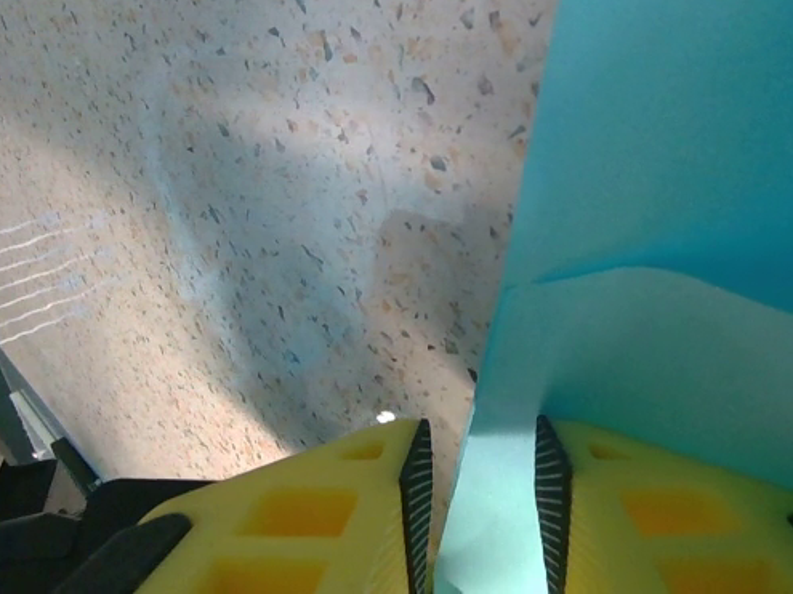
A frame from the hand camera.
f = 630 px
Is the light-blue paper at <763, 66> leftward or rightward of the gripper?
It's right for the light-blue paper at <763, 66>.
